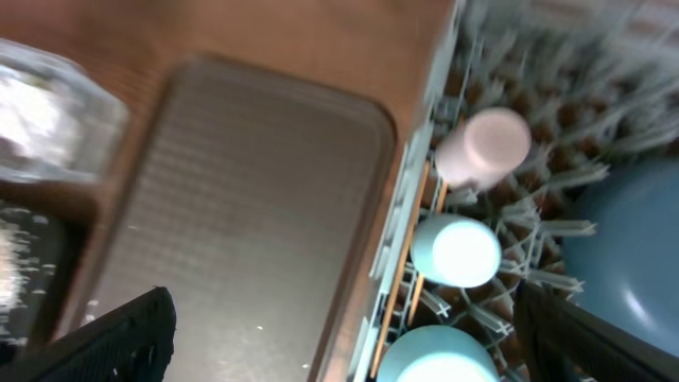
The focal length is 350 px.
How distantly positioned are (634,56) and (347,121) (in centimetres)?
31.3

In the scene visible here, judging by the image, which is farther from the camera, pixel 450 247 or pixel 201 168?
pixel 201 168

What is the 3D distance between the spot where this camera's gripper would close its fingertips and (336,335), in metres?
0.323

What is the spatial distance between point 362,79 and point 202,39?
21.9 centimetres

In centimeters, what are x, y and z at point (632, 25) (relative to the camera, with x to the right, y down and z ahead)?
(29.0, -16.0, 33.4)

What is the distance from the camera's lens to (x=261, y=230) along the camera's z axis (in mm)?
413

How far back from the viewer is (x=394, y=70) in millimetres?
435

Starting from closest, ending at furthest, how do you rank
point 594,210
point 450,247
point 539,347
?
point 539,347 < point 450,247 < point 594,210

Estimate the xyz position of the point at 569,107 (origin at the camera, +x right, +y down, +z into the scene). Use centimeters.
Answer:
(27.4, -9.6, 40.2)

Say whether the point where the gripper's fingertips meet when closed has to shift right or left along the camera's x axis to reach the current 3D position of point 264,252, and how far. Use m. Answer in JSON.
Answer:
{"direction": "left", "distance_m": 0.085}

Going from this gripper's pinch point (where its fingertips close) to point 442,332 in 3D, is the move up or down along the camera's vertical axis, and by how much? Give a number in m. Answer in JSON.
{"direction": "down", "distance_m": 0.105}

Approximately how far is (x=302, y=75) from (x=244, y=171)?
14.3 cm

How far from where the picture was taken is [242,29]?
452mm

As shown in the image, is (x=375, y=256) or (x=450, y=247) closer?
(x=450, y=247)

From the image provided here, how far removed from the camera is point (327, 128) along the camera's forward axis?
0.427 meters

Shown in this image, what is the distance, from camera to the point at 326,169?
0.420 meters

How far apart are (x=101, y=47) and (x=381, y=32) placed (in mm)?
374

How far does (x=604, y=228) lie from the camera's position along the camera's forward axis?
1.036 feet

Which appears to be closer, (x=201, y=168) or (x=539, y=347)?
(x=539, y=347)

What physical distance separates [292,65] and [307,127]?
0.087 metres

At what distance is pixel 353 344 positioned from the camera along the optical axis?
0.388 meters

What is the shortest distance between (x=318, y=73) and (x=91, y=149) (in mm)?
283

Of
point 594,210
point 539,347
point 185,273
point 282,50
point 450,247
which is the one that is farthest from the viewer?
point 282,50

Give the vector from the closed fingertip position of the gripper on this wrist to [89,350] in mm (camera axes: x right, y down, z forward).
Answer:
(-47, -4, -29)

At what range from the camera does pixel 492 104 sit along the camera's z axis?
40.9 centimetres

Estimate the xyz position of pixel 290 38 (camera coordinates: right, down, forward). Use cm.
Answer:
(-6.0, -19.6, 44.7)

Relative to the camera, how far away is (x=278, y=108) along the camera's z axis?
433mm
